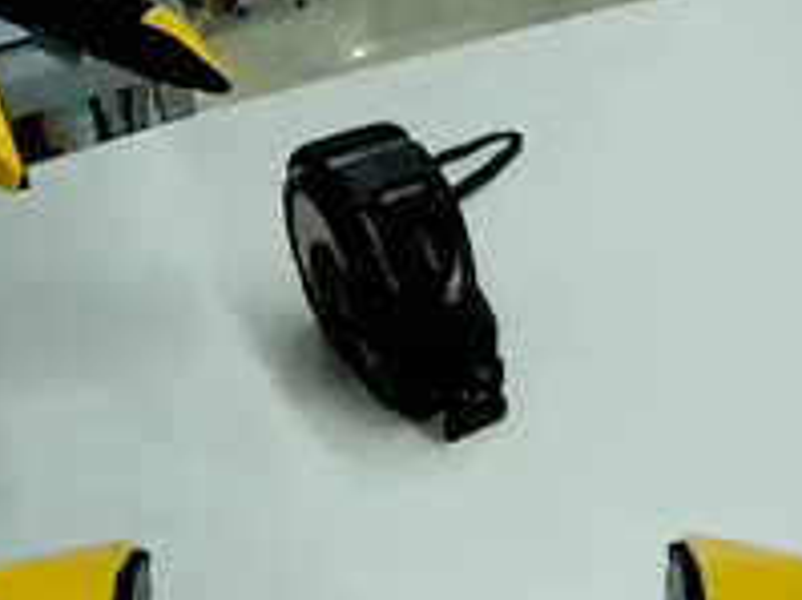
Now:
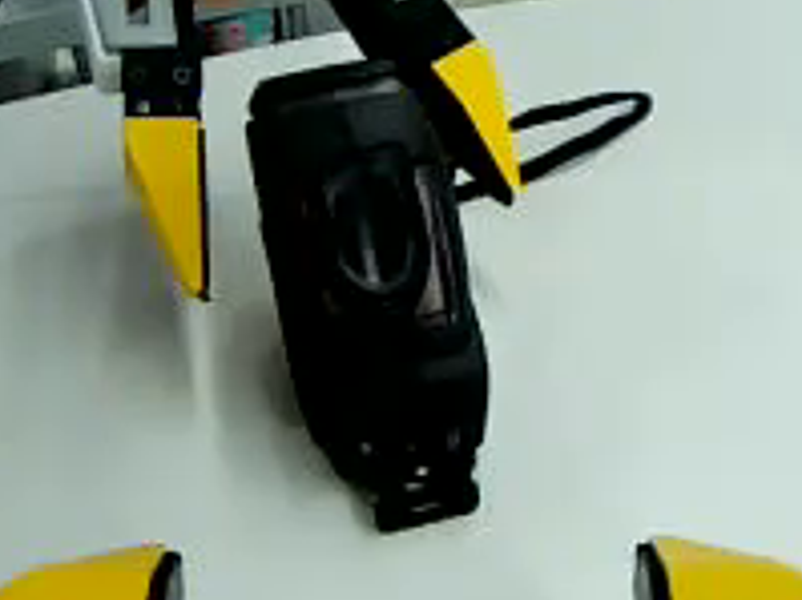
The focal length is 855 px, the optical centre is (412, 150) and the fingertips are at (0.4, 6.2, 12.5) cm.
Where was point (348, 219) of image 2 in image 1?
[403, 230]
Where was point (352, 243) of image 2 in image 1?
[408, 247]
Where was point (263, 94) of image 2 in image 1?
[307, 153]
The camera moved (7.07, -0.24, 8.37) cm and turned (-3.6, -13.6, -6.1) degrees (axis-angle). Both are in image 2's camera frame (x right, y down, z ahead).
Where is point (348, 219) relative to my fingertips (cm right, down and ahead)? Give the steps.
Match in image 1: (403, 230)
Lens distortion: small
Corrected for the turn = (403, 230) rotated by (3.6, 13.6, 6.1) degrees = (603, 187)
Shift in x = 603 − 348 = 255 px
Pixels from centre = 603 − 412 = 191 px
Depth = (focal length × move right − pixels from centre × move ahead) ÷ shift = (855 × 7.07 − 191 × 8.37) ÷ 255 = (6044.85 − 1598.67) ÷ 255 = 4446.18 ÷ 255 = 17.4 cm
Right of the camera = (x − centre x) × depth ÷ focal length = (348 − 412) × 17.4 ÷ 855 = -1.3 cm
Down from the camera = (y − centre y) × depth ÷ focal length = (219 − 150) × 17.4 ÷ 855 = 1.4 cm
From the fingertips = (right, down, depth) − fingertips = (-1.3, 1.4, 17.4) − (0.4, 6.2, 12.5) = (-1.7, -4.8, 4.9) cm
If I closed now, would that point be between the fingertips? no
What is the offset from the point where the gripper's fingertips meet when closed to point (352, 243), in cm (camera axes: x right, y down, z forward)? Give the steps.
Match in image 1: (408, 247)
Lens distortion: small
Corrected for the turn = (408, 247) rotated by (3.6, 13.6, 6.1) degrees = (606, 205)
Shift in x = 606 − 352 = 254 px
Pixels from centre = 606 − 412 = 194 px
Depth = (focal length × move right − pixels from centre × move ahead) ÷ shift = (855 × 7.07 − 194 × 8.37) ÷ 254 = (6044.85 − 1623.78) ÷ 254 = 4421.07 ÷ 254 = 17.4 cm
Right of the camera = (x − centre x) × depth ÷ focal length = (352 − 412) × 17.4 ÷ 855 = -1.2 cm
Down from the camera = (y − centre y) × depth ÷ focal length = (243 − 150) × 17.4 ÷ 855 = 1.9 cm
From the fingertips = (right, down, depth) − fingertips = (-1.2, 1.9, 17.4) − (0.4, 6.2, 12.5) = (-1.6, -4.3, 4.9) cm
If I closed now, would that point be between the fingertips? no
